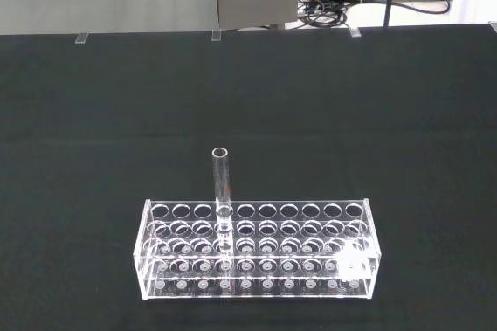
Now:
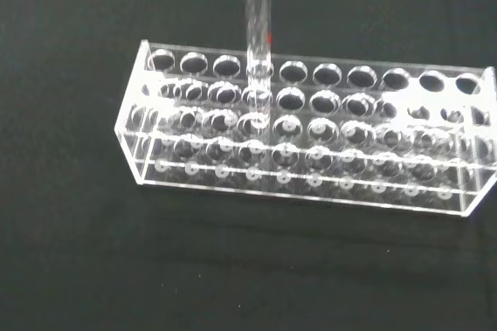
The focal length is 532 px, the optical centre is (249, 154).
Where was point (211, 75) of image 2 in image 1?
[193, 217]
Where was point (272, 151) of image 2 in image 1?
[237, 263]
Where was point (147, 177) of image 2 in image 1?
[150, 294]
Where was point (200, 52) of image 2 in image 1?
[185, 203]
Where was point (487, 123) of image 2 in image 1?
[369, 232]
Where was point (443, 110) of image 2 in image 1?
[342, 227]
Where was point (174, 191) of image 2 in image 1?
[170, 302]
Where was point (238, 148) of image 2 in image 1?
[214, 264]
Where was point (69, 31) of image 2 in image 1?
[86, 201]
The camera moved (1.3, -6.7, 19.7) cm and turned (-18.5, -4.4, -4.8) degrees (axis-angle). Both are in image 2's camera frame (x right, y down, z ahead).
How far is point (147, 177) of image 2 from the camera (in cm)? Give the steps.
Match in image 1: (150, 294)
Lens distortion: small
With the camera's turn undone = (150, 294) rotated by (18.5, 4.4, 4.8) degrees = (190, 112)
Shift in y = 112 - 177 = -65 px
Pixels from centre = 112 - 154 = -42 px
Depth = (focal length × move down - pixels from centre × move ahead) / shift = (532 × (-6.7) - (-42) × 19.7) / (-65) = (-3564.4 - (-827.4)) / (-65) = -2737 / (-65) = 42.1 cm
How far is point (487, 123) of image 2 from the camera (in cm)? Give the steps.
Match in image 1: (369, 232)
Lens distortion: small
With the camera's turn undone = (369, 232) rotated by (18.5, 4.4, 4.8) degrees = (414, 70)
Shift in x = 414 - 487 = -73 px
Pixels from centre = 414 - 249 = 165 px
Depth = (focal length × move right - pixels from centre × move ahead) / shift = (532 × 1.3 - 165 × 19.7) / (-73) = (691.6 - 3250.5) / (-73) = -2558.9 / (-73) = 35.1 cm
